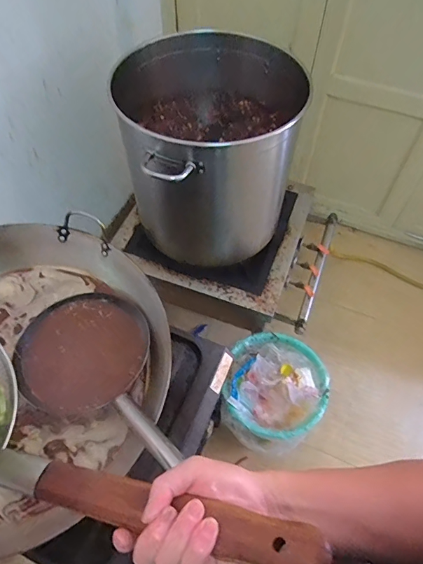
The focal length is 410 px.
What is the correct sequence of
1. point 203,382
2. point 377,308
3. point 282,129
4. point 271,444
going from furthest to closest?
1. point 377,308
2. point 271,444
3. point 282,129
4. point 203,382

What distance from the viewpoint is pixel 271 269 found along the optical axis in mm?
1251

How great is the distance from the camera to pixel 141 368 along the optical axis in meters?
0.746

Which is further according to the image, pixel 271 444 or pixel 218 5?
pixel 218 5

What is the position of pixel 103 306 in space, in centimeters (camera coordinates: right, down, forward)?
(-21.1, 4.7, 80.7)

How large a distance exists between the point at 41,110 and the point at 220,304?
0.728m

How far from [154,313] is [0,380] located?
0.290 meters

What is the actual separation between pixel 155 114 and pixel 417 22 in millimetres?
697

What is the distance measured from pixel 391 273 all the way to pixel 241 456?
877mm

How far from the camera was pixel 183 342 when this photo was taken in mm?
875

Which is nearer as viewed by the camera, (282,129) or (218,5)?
(282,129)

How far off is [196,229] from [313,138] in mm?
814

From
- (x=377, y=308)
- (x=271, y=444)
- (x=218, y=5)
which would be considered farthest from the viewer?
(x=377, y=308)

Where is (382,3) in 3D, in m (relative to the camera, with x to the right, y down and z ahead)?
(0.447, -0.729, 1.073)

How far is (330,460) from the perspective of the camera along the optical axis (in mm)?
1238

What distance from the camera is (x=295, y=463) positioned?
1208 millimetres

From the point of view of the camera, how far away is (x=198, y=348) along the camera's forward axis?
879 millimetres

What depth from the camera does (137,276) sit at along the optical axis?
794mm

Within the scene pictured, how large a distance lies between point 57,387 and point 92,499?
1.278ft

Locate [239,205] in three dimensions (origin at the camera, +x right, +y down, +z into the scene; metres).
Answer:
(0.076, -0.206, 1.104)

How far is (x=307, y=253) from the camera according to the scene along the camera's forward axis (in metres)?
1.331

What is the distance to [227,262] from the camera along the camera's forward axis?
3.945 ft
